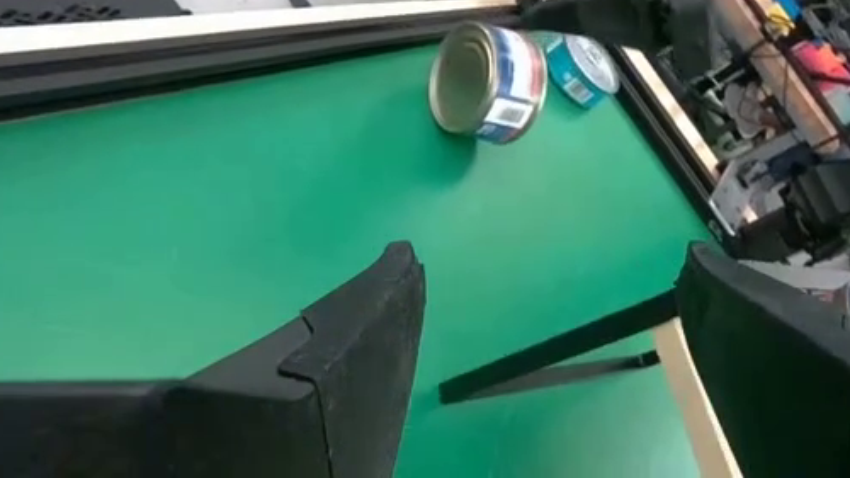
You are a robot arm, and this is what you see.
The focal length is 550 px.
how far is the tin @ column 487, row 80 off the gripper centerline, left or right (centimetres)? For the tin @ column 487, row 80: 1.9 centimetres to the left.
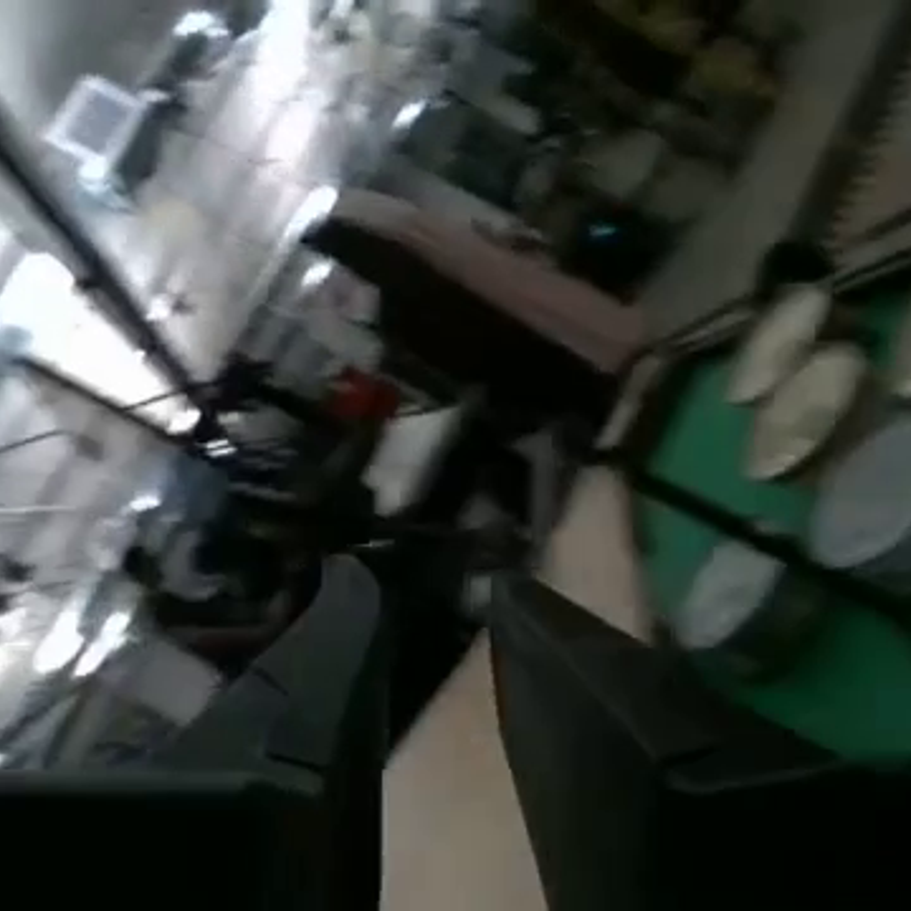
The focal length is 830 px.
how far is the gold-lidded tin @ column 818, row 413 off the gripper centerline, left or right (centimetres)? For the gold-lidded tin @ column 818, row 413: 23.3 centimetres to the right.
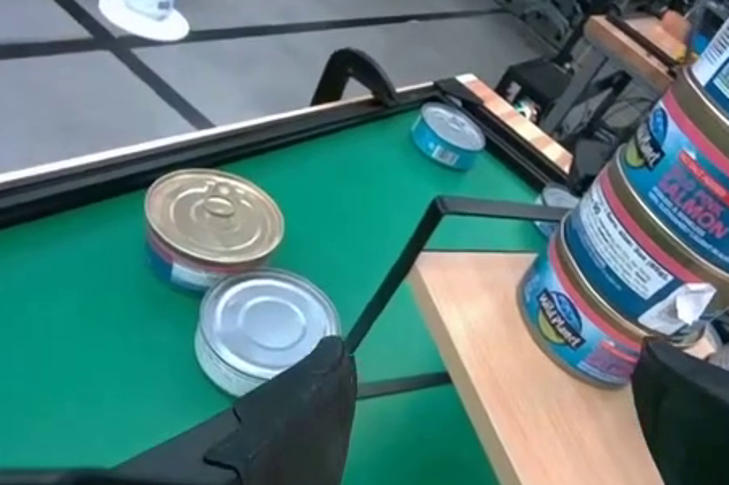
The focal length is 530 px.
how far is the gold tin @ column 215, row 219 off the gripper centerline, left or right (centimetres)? For the gold tin @ column 215, row 219: 16.7 centimetres to the left.
